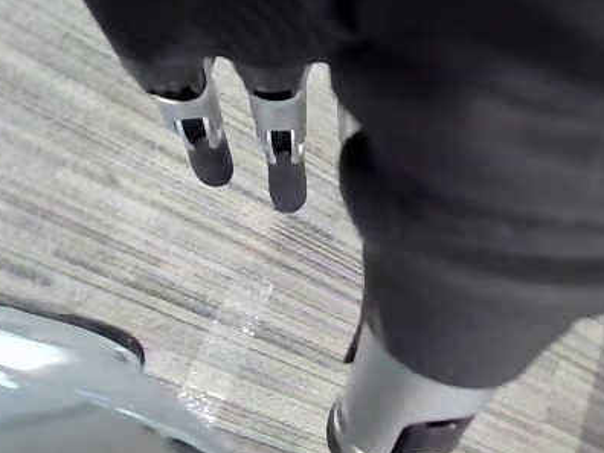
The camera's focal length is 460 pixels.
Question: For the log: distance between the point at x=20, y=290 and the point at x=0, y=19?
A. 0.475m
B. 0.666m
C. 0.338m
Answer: C

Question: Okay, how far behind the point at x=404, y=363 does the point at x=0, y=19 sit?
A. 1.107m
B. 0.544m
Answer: B

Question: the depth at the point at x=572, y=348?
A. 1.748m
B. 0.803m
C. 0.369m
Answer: B

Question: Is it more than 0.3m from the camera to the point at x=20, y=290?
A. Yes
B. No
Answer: A

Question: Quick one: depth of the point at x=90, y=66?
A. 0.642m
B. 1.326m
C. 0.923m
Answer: A

